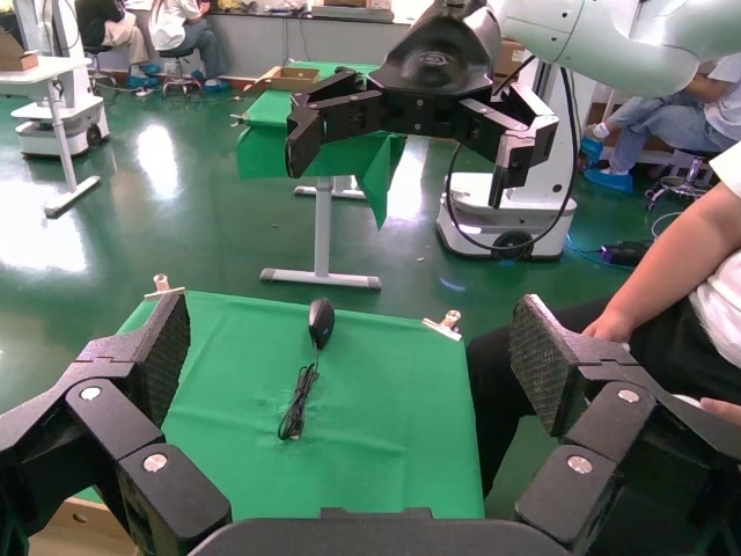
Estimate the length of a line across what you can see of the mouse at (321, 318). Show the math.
True size ≈ 8.6 cm
Endpoints: (321, 298), (321, 349)
Size in the image = 349 − 298 = 51 px
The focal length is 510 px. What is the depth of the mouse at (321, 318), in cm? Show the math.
Distance = focal length × true size ÷ size in the image = 510 × 8.6 ÷ 51 = 86.0 cm
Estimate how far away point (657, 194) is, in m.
2.786
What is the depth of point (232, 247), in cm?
244.2
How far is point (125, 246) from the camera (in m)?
2.411
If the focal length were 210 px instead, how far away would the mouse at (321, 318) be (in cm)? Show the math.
Distance = focal length × true size ÷ size in the image = 210 × 8.6 ÷ 51 = 35.4 cm
